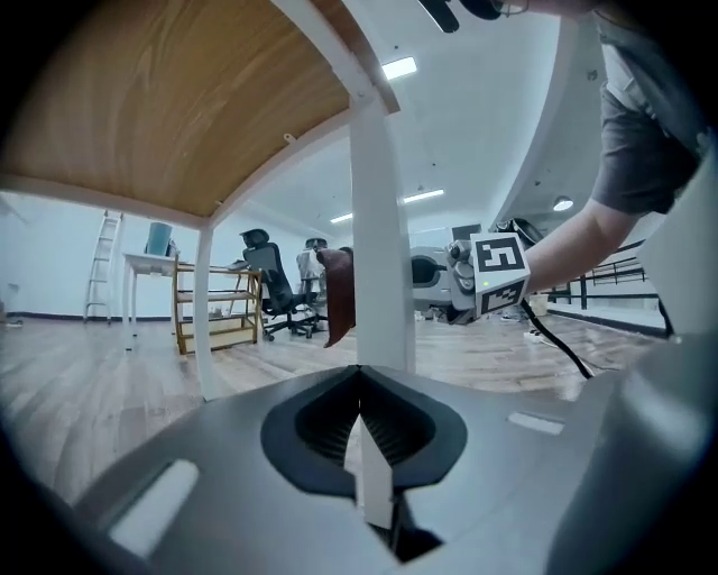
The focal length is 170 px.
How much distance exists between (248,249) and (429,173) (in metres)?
4.731

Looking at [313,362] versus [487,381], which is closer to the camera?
[487,381]

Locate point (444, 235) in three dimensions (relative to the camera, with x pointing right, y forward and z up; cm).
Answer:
(256.4, 454.1, 144.5)

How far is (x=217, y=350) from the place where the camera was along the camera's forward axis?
41.71 inches

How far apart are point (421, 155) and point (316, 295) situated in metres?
4.078

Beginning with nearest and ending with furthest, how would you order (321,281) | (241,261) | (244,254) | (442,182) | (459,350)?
(459,350)
(241,261)
(244,254)
(321,281)
(442,182)

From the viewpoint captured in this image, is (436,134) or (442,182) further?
(442,182)

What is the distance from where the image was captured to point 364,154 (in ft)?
0.580

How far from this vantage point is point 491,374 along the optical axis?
0.602 meters

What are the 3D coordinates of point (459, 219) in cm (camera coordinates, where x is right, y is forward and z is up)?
(297.6, 432.9, 189.6)

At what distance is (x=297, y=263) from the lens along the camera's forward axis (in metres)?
2.169

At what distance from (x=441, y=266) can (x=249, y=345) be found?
5.291ft

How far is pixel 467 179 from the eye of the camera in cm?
386.7

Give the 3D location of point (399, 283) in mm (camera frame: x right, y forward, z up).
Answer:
(39, 151, 1)

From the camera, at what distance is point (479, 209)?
403.4cm

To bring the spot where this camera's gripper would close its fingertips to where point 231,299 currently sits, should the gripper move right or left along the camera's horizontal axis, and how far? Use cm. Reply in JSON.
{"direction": "left", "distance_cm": 98.5}

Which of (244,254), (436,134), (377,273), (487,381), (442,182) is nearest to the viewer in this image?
(377,273)

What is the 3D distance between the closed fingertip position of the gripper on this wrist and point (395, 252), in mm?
99

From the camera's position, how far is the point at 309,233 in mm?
5676

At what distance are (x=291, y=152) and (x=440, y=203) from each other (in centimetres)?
551.5

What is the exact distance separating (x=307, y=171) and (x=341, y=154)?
40.38 inches

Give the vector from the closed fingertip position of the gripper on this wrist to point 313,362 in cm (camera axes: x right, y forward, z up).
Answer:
(-28.1, 87.5, -43.2)

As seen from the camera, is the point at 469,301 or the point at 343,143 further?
the point at 343,143

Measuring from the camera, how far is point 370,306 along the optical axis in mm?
163

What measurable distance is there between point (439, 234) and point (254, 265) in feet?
15.797

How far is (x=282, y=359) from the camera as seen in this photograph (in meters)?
1.009

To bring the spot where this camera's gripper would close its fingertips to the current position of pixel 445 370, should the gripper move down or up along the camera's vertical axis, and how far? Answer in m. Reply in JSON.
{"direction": "down", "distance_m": 0.378}
